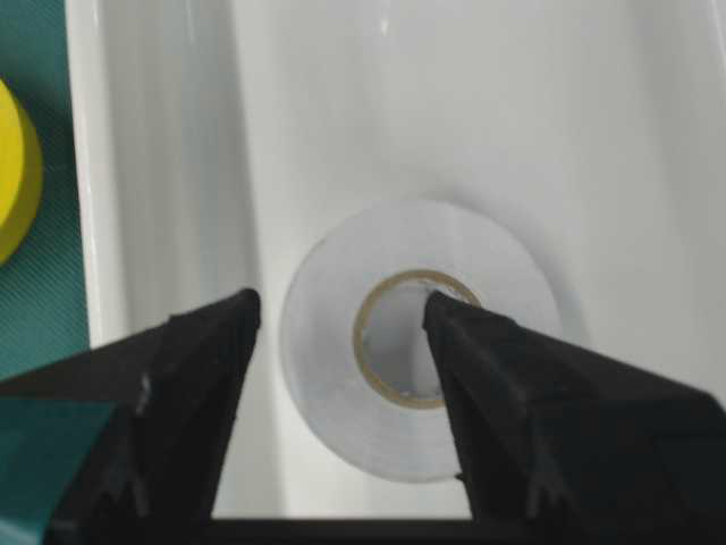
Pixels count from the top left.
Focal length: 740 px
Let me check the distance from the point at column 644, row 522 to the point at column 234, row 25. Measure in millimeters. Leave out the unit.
189
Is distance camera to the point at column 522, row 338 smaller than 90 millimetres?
no
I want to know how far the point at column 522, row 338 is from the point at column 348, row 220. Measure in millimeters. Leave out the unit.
89
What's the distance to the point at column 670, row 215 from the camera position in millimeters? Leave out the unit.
231
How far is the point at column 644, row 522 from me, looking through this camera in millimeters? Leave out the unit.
79
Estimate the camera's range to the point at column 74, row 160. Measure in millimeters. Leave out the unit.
214
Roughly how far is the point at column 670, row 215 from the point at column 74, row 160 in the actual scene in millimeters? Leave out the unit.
182
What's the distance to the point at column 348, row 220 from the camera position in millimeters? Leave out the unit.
197
